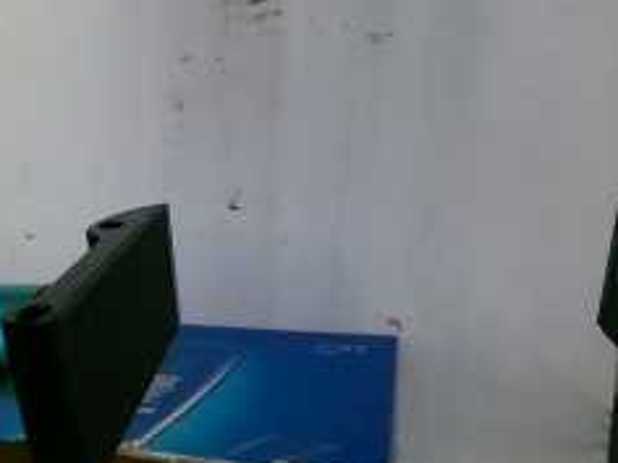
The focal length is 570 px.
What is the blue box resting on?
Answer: The blue box is on a white, marked surface.
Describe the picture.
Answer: A gripper's black jaws are open over a scuffed white surface with a blue box lying on it and a teal object at the left edge.
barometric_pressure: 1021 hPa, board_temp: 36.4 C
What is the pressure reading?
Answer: The barometric pressure reads 1021 hPa.
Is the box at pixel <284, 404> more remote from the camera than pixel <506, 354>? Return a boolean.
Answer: false
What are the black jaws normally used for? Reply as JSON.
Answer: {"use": "gripping and holding objects"}
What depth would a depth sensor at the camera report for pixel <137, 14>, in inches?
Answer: 15.1
